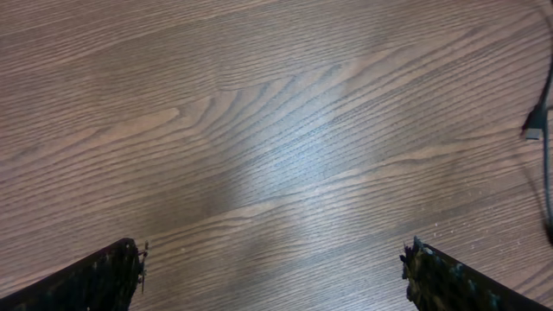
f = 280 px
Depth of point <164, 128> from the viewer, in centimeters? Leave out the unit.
29.8
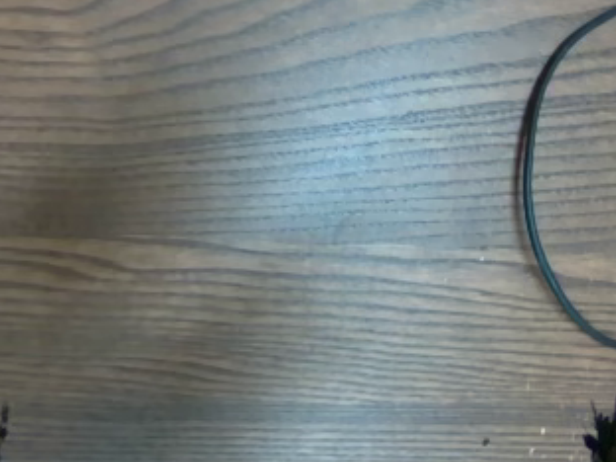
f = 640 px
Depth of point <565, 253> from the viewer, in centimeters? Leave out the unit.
30.3
